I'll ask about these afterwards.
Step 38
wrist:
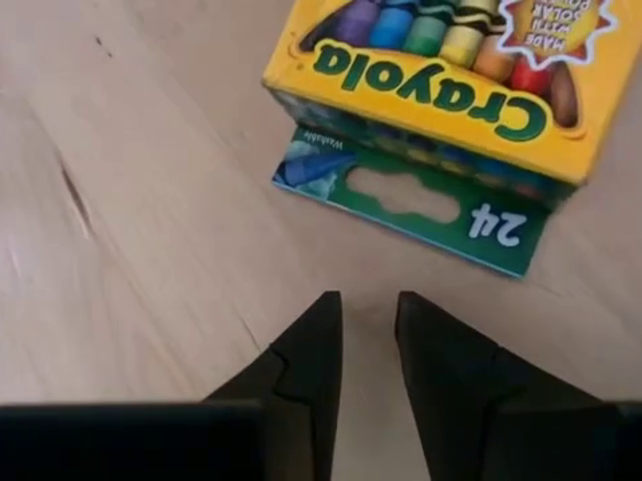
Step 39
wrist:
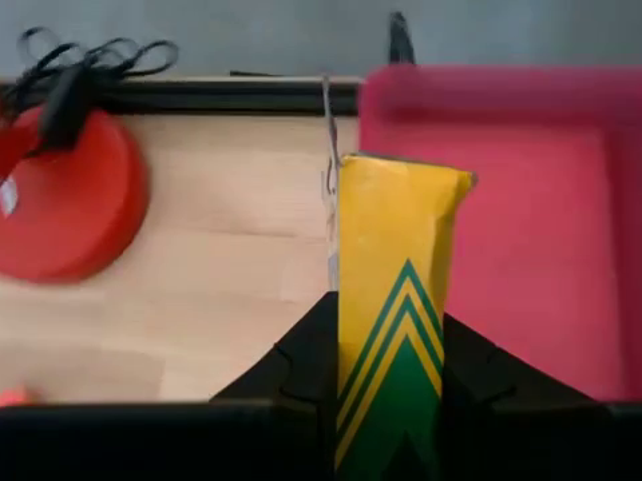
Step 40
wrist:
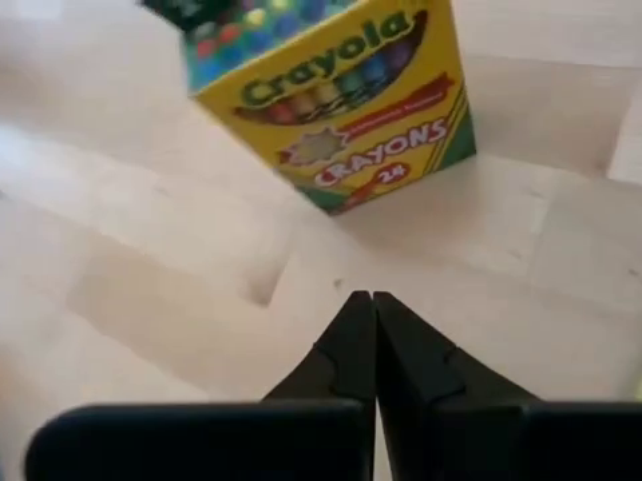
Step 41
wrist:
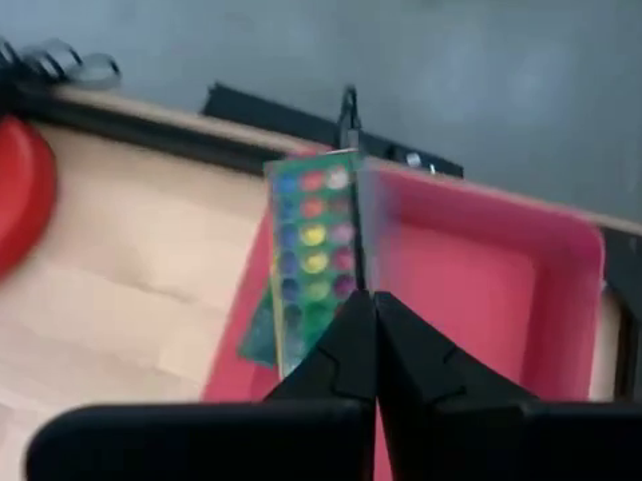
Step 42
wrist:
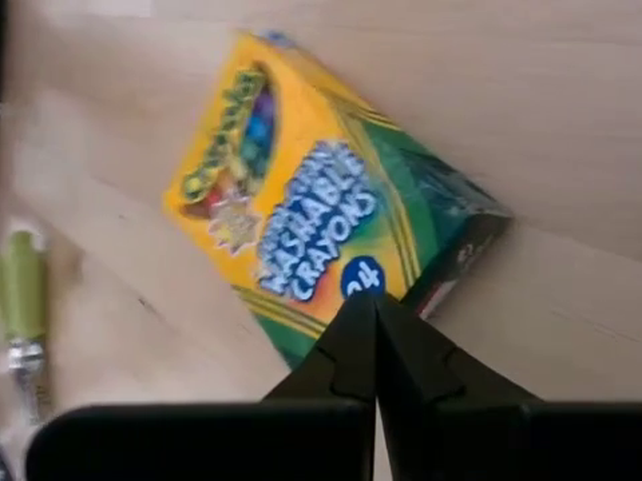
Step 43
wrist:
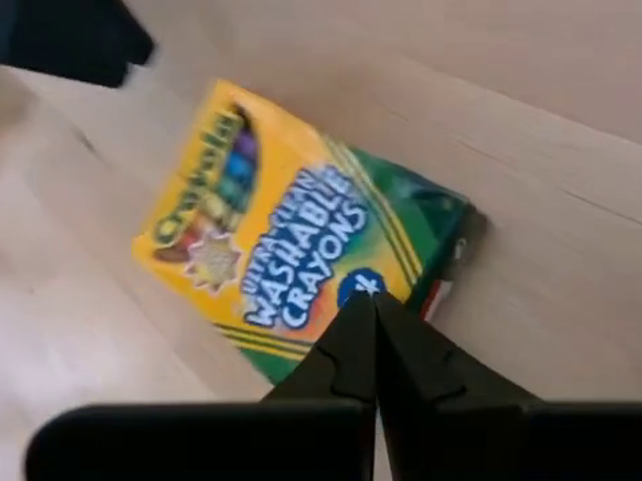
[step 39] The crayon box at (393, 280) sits 2.9 in from the camera.
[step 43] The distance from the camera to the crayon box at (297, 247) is 5.0 in.
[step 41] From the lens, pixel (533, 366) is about 10.7 in away.
